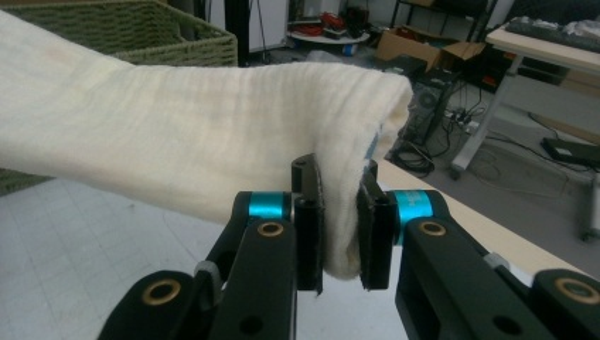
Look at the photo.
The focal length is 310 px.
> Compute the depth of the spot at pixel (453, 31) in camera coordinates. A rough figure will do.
It's about 110 inches away.
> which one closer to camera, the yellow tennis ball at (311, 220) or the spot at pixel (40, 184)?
This photo doesn't show any yellow tennis ball.
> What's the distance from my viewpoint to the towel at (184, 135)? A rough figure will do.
Its depth is about 5 inches.
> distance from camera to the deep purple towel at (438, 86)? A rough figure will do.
I can't see the deep purple towel here.
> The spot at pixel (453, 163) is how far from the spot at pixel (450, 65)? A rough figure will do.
48 inches
